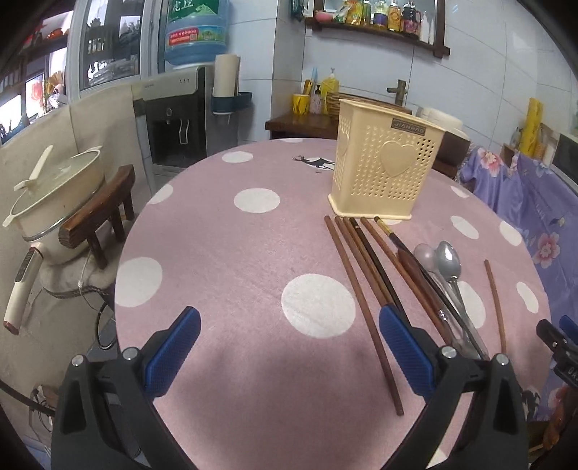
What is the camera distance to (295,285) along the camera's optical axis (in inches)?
8.22

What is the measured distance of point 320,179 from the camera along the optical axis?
0.387m

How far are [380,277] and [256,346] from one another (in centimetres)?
14.3

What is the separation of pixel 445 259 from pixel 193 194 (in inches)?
14.72

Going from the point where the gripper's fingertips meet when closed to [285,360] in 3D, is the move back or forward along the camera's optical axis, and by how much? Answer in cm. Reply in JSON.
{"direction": "forward", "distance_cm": 2.2}

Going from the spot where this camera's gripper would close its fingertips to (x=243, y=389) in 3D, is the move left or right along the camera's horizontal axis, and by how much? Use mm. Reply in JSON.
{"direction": "left", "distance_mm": 34}

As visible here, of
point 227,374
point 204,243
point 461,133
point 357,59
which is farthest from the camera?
point 357,59

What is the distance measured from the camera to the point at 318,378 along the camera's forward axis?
143 mm

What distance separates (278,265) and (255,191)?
15.7 cm

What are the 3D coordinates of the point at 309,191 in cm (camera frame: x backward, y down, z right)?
(-34.9, -8.3, 3.2)

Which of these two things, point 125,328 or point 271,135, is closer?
point 125,328

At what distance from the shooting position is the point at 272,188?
348 millimetres

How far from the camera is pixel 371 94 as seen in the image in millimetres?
935

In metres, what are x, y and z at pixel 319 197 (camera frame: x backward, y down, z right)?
(-0.336, -0.070, 0.046)

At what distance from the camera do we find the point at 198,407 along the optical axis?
11.6cm

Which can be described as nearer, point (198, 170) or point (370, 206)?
point (370, 206)

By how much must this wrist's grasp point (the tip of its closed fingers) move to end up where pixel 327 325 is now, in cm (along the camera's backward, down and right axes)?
(-4.8, 3.5, 3.2)

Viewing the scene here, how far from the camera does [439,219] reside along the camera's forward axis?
1.067ft

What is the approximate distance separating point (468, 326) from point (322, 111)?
1103mm

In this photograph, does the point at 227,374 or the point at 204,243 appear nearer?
the point at 227,374

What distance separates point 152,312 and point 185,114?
754mm

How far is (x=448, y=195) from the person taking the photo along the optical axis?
410 mm

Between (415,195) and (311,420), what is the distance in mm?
308

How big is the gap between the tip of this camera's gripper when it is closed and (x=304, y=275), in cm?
9.0

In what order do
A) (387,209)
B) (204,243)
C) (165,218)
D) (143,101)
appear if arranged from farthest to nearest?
(143,101) > (387,209) > (165,218) > (204,243)

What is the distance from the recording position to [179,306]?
180 mm

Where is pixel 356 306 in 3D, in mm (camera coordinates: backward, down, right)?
(-194, 59, 62)
